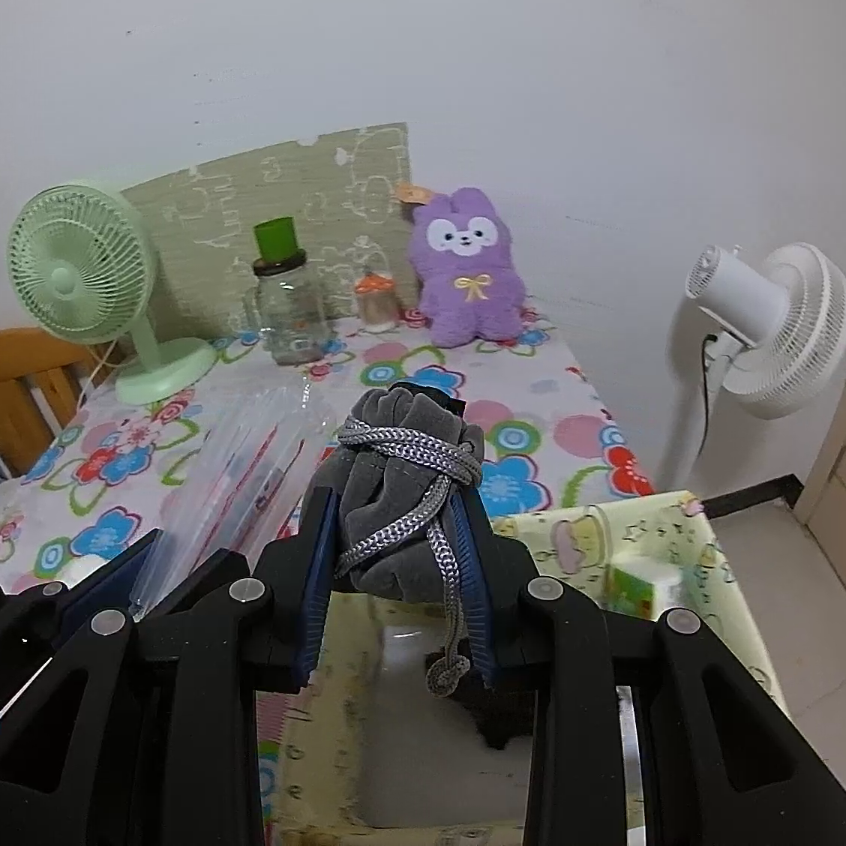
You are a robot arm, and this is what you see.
Operator: If the white fan at (x=782, y=316) and the purple plush toy were packed in a box in reverse order from how the photo shows them, which side would the purple plush toy be on, right or left?
A. right
B. left
Robot: A
Operator: When shrinking the frame from the left edge only, which survives the crop longest, the purple plush toy or the green lid?
A. the green lid
B. the purple plush toy
Robot: B
Operator: Does the green lid sit sideways between the green desk fan at (x=79, y=248) and the image's right edge?
A. yes
B. no
Robot: A
Operator: Assuming grippers parked at each side edge of the image and the closer one picks things up, will the left gripper pick up the green desk fan at (x=79, y=248)?
A. no
B. yes
Robot: B
